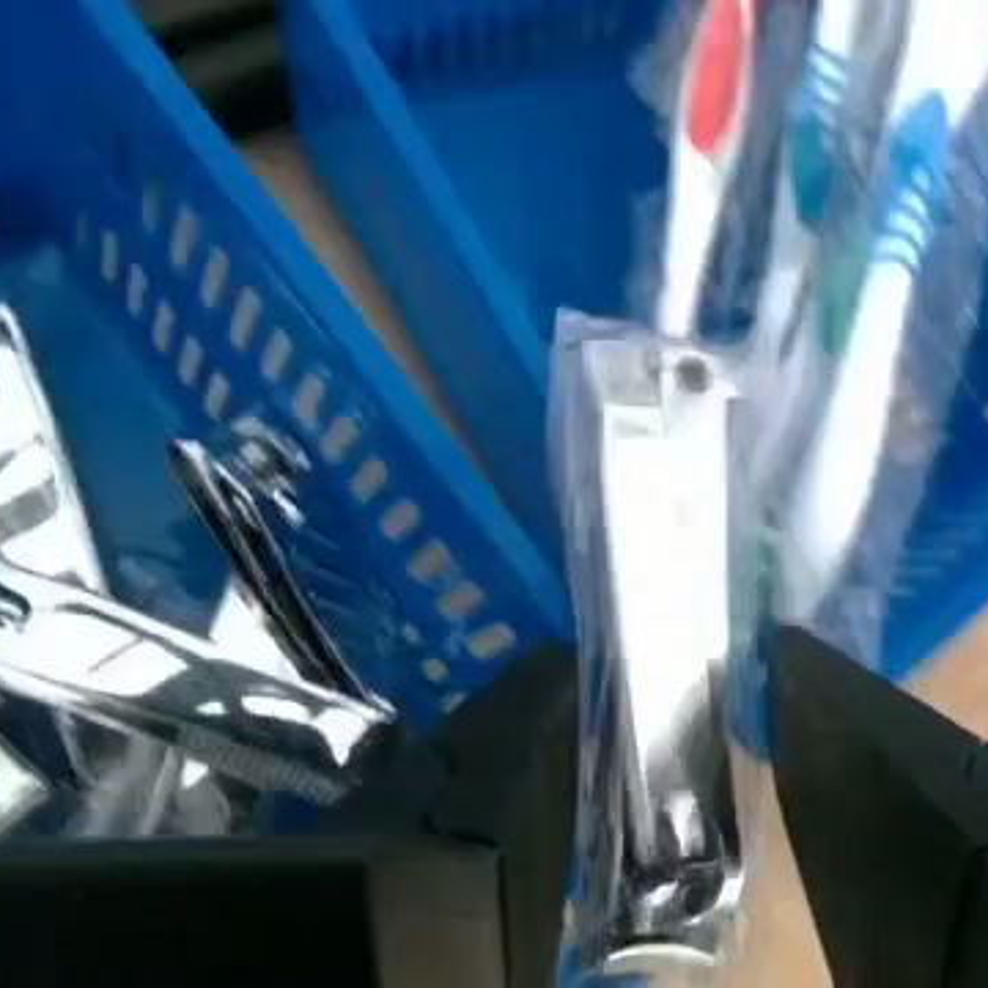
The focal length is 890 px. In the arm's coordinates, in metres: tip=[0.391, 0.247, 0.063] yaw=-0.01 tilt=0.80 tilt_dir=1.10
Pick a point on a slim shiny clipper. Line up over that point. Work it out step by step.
Slim shiny clipper: pixel (649, 660)
Going straight down, the gripper lands at: (672, 659)
Gap right in the picture ≈ -0.004 m
Gap up in the picture ≈ -0.001 m
Picture right, in the arm's axes = (cos(yaw), sin(yaw)) = (cos(-0.01), sin(-0.01)) = (1.000, -0.010)
Picture up, in the arm's axes = (-sin(yaw), cos(yaw)) = (0.010, 1.000)
Move = gap right × picture right + gap up × picture up = -0.004 × (1.000, -0.010) + (-0.001) × (0.010, 1.000) = (-0.004, -0.001) m
Goal = tip + move = (0.391, 0.247) + (-0.004, -0.001) = (0.387, 0.246) m
Length of the move = √((-0.004)² + (-0.001)²) = 0.004 m
Lined up before the move (within 0.02 m)? 0.004 < 0.02, so yes
